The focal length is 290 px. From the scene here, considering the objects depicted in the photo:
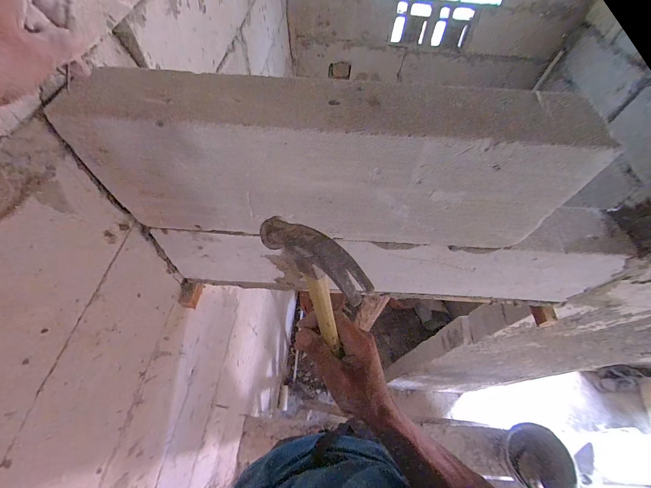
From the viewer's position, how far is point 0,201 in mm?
275

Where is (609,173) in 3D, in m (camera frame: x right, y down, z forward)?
(0.434, -0.107, 0.440)

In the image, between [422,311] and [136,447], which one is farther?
[422,311]

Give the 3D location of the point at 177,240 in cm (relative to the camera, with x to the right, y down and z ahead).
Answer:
(-25.3, -0.6, 49.1)

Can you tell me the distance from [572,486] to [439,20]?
2256mm

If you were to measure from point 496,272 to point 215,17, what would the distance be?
0.827m

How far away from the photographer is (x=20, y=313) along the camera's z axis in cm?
30.2

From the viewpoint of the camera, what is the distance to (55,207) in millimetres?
327

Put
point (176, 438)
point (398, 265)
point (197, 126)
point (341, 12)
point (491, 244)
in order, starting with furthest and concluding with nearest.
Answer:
1. point (341, 12)
2. point (176, 438)
3. point (398, 265)
4. point (491, 244)
5. point (197, 126)

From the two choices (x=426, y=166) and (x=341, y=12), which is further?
(x=341, y=12)

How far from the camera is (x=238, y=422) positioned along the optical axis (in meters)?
1.252

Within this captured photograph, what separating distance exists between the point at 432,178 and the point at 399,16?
1.666 m

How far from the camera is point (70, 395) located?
0.376 meters

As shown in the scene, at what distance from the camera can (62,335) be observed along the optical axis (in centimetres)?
35.4

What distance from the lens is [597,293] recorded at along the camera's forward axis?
60.0 centimetres

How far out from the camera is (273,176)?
0.345 m

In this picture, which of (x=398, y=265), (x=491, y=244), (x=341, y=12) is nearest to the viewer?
(x=491, y=244)

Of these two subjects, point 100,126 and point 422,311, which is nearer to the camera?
point 100,126

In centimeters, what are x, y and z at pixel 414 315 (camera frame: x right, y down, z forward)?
(79.1, 63.4, 255.3)

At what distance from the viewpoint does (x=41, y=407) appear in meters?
0.339

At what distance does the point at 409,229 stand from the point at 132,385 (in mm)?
540

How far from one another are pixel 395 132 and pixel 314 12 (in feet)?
5.305

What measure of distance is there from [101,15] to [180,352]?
0.613m
